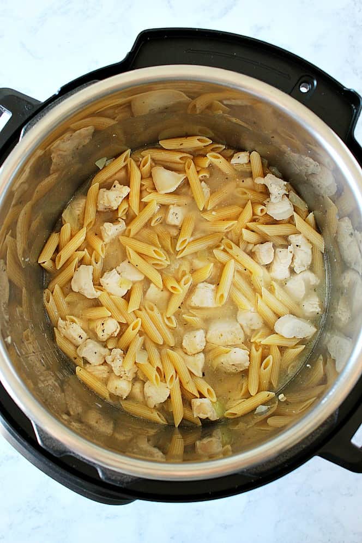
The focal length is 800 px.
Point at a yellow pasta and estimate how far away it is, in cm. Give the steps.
Position in the image: (134, 186)
Endpoints: (132, 158), (136, 214)
Size in pixels = √((136 − 132)² + (214 − 158)²) = 56 px
Actual size ≈ 4.3 cm
Depth = focal length × actual size / size in pixels = 800 × 4.3 / 56 = 61.4 cm
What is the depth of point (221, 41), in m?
0.557
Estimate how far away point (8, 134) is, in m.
0.553
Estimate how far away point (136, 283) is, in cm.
62.9
